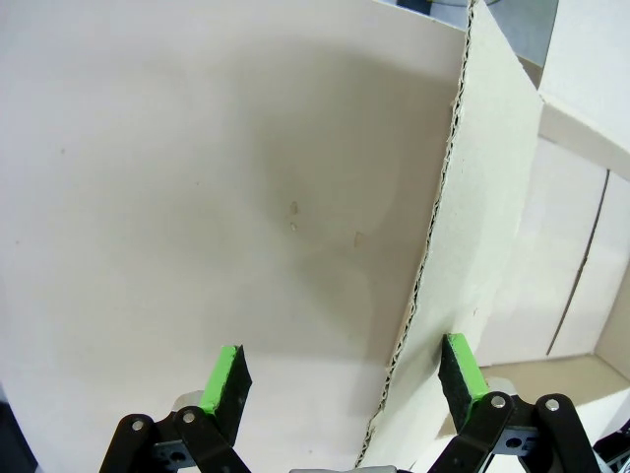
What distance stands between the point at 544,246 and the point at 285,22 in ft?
1.040

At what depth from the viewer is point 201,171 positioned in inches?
9.70

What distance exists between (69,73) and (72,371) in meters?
0.273

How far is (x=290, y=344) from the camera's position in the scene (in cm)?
30.2

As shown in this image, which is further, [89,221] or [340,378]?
[340,378]

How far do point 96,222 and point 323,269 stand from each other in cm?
18.6

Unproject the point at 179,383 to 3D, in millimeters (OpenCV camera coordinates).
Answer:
(-126, 132, 299)

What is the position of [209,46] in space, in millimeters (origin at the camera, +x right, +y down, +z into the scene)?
(-75, -138, 219)

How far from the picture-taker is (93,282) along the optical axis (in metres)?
0.258

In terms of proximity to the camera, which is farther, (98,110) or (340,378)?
(340,378)

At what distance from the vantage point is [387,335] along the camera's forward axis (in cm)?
31.5

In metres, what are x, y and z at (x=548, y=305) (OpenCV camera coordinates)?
(0.265, 0.072, 0.340)

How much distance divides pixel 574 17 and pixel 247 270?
29.5 cm

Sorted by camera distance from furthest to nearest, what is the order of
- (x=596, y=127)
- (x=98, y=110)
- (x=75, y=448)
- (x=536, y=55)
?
(x=75, y=448)
(x=536, y=55)
(x=98, y=110)
(x=596, y=127)

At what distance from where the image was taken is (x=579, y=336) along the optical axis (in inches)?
14.53

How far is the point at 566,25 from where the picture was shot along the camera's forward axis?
145 mm

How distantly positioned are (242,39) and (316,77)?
6.0 centimetres

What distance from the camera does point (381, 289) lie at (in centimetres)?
29.9

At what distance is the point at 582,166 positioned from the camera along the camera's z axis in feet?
0.965

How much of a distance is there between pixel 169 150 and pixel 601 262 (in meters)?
0.478

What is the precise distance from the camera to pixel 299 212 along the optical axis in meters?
0.267

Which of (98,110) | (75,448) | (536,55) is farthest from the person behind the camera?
(75,448)

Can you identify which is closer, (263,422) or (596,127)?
(596,127)
